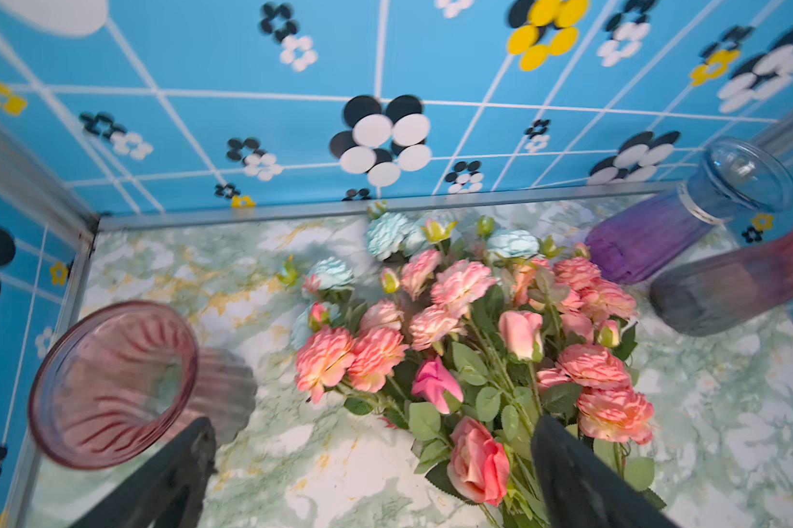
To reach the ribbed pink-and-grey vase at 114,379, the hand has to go left.
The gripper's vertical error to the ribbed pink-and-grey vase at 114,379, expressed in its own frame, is 108 mm down.
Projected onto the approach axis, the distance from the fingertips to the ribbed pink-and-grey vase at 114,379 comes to 119 mm.
